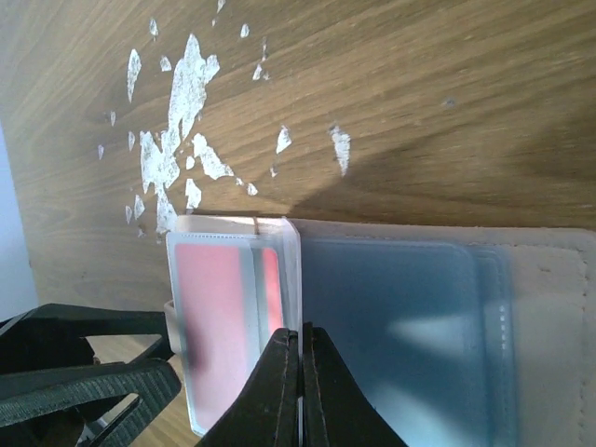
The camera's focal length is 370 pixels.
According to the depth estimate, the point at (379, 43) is 9.3 cm from the camera.
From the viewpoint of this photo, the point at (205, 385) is 15.9 cm away.
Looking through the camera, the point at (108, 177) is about 23.8 cm away.
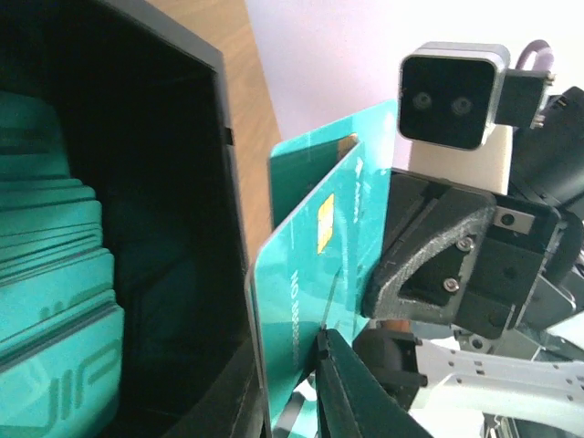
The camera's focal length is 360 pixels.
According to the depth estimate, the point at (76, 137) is 15.5 cm from the camera.
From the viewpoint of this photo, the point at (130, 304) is 16.4 cm away.
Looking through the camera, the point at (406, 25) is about 44.8 cm away.
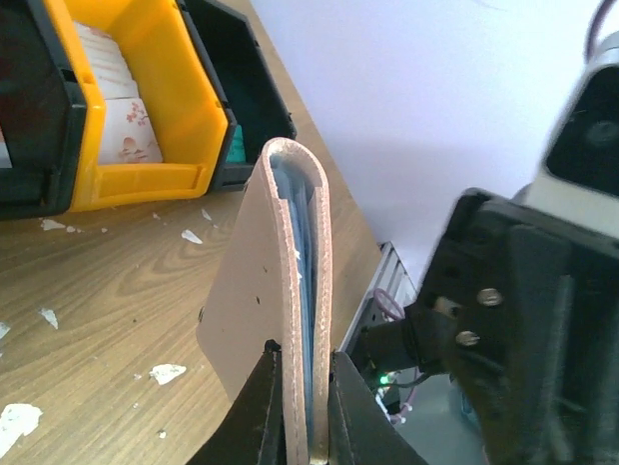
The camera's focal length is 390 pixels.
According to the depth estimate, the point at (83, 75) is 20.8 cm from the camera.
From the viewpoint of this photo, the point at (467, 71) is 63.3 cm away.
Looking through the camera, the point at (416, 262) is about 79.4 cm away.
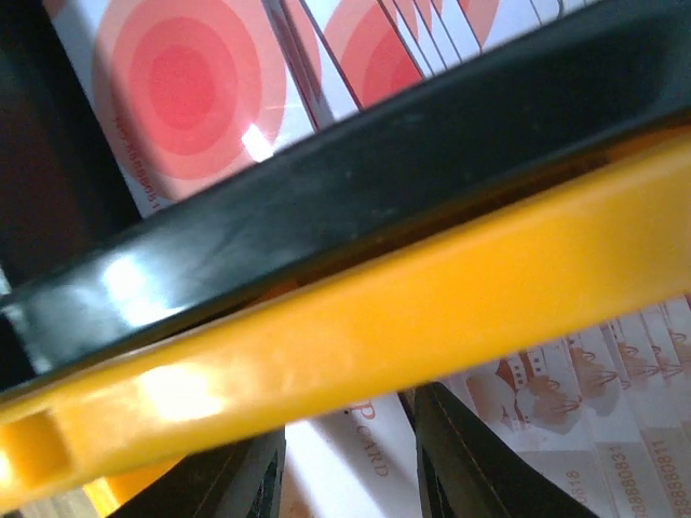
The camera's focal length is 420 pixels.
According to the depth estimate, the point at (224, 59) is 9.3 cm from the camera.
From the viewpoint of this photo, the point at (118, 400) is 3.7 cm away.
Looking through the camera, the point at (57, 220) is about 9.4 cm away.
